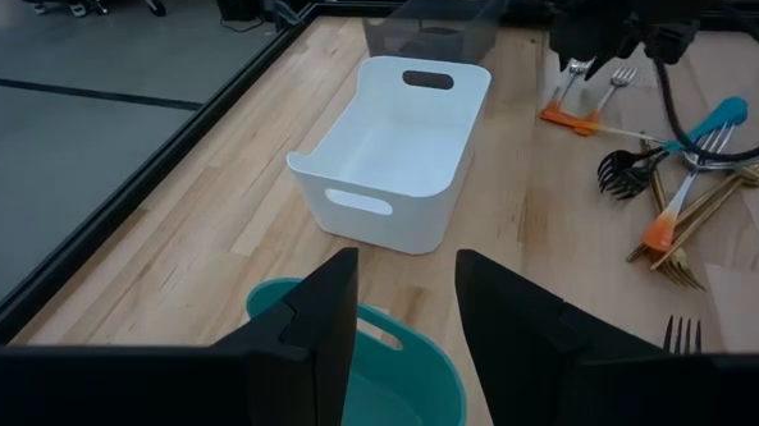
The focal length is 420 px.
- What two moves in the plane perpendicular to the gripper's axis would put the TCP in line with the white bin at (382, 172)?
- left 0.004 m, down 0.066 m
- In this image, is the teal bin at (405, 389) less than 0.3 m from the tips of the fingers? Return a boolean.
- true
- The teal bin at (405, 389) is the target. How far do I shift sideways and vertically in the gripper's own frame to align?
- right 0.008 m, down 0.147 m
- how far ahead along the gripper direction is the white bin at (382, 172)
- roughly 0.324 m
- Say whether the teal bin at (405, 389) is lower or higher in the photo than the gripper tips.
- lower
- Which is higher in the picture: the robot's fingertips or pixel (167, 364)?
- the robot's fingertips
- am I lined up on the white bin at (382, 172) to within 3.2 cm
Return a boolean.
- false
